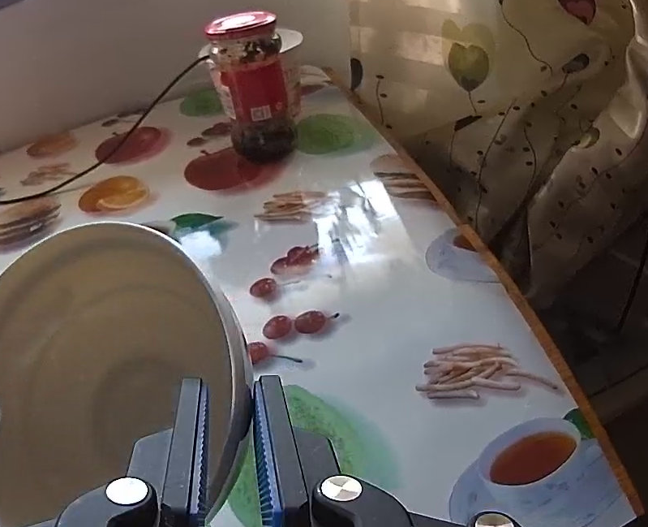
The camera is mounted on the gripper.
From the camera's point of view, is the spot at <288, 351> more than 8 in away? yep
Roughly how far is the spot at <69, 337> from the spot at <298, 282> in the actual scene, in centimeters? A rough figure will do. about 20 cm
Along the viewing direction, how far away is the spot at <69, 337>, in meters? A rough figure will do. about 0.15 m
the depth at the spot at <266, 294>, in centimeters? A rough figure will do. about 34 cm
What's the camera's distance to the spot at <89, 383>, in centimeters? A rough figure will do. about 15 cm
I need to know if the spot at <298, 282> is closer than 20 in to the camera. yep
